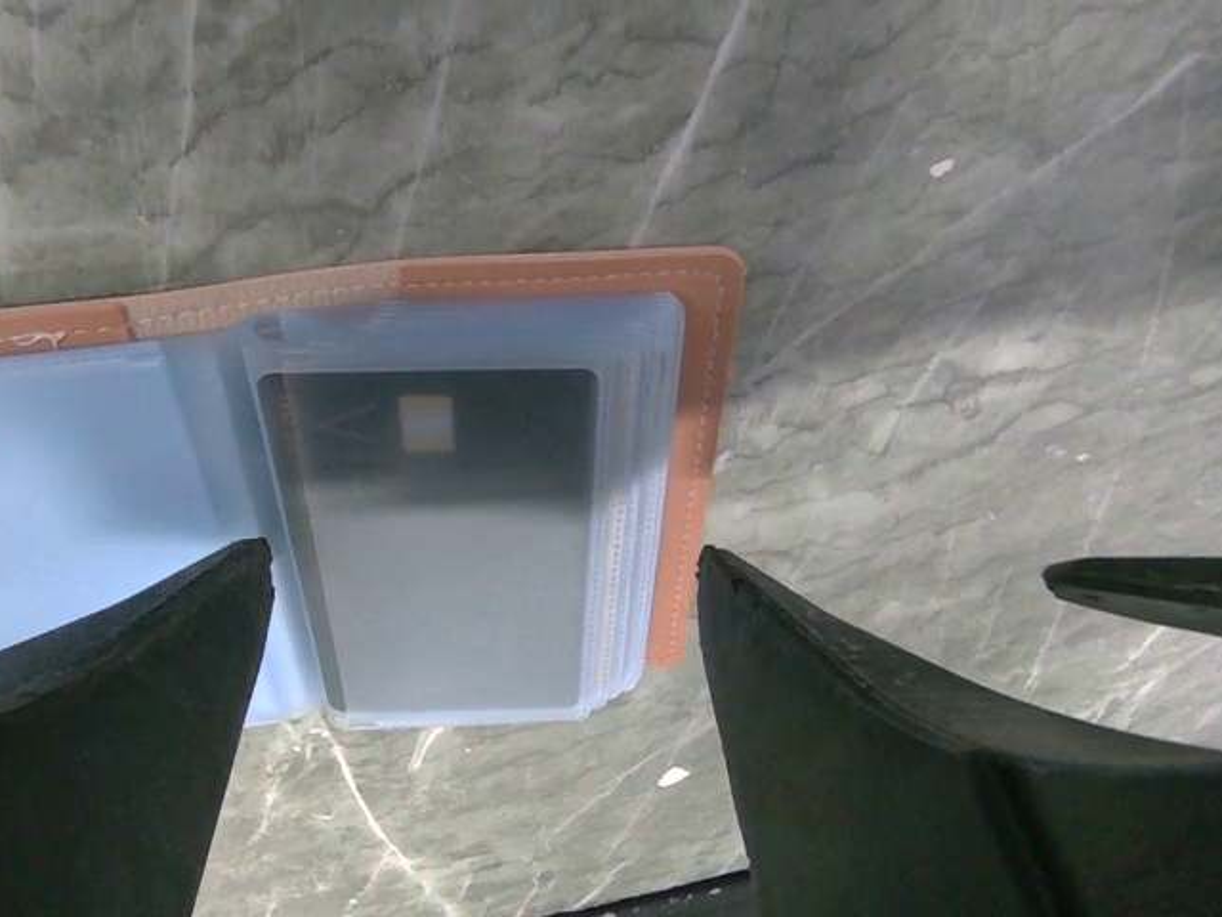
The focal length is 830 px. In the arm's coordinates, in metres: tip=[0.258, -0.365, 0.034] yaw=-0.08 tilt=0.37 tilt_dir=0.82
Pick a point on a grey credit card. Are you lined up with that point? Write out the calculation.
Grey credit card: at (436, 463)
Spot straight below the gripper: (479, 553)
Offset right in the picture ≈ -0.007 m
Offset up in the picture ≈ 0.021 m
Picture right, in the arm's axes = (cos(yaw), sin(yaw)) = (cos(-0.08), sin(-0.08)) = (0.997, -0.080)
Picture up, in the arm's axes = (-sin(yaw), cos(yaw)) = (0.080, 0.997)
Move = offset right * picture right + offset up * picture up = -0.007 * (0.997, -0.080) + 0.021 * (0.080, 0.997) = (-0.005, 0.021) m
Goal = tip + move = (0.258, -0.365) + (-0.005, 0.021) = (0.253, -0.344) m
Length of the move = sqrt((-0.005)^2 + 0.021^2) = 0.022 m
Lined up (within 0.02 m)? 0.022 >= 0.02, so no
